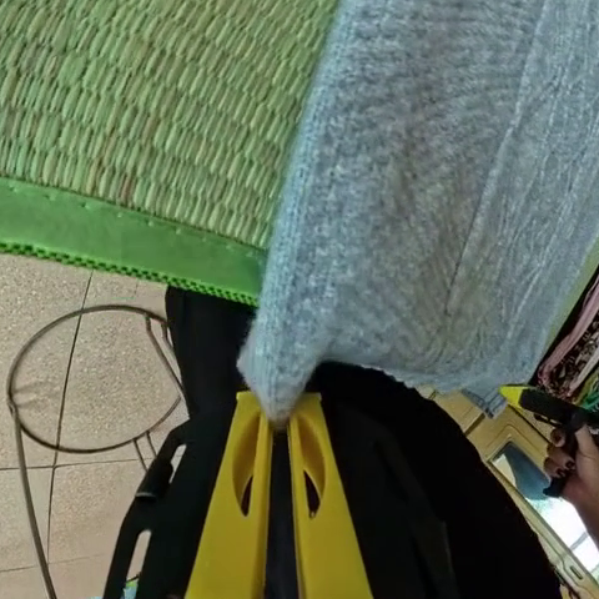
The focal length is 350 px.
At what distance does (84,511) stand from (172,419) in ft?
1.275

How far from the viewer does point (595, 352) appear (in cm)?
46.9

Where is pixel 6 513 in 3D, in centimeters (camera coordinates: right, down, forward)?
(-70.5, 44.6, 53.9)

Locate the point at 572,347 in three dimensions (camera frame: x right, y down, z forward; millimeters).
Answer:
(459, 46, 494)

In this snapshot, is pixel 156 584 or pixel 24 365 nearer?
pixel 156 584

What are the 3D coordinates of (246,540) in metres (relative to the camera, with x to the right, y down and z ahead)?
(-0.011, 0.050, 0.062)

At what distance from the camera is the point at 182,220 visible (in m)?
0.079

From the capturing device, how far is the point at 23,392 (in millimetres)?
474

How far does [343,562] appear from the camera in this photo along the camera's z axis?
0.057 metres

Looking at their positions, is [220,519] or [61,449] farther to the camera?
[61,449]

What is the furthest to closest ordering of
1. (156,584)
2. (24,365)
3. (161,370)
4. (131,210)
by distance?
(161,370)
(24,365)
(131,210)
(156,584)

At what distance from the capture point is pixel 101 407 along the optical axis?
23.28 inches

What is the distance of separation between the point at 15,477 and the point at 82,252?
80.3 cm

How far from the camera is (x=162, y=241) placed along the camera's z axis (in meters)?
0.077

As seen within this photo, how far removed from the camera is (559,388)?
49.5 cm

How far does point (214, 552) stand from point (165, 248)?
2.67 inches

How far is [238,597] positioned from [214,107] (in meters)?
0.100

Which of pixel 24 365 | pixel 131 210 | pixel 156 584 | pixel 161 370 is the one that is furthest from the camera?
pixel 161 370

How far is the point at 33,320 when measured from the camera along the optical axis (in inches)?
17.51

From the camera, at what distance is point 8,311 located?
0.413 meters

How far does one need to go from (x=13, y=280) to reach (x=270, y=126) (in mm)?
506
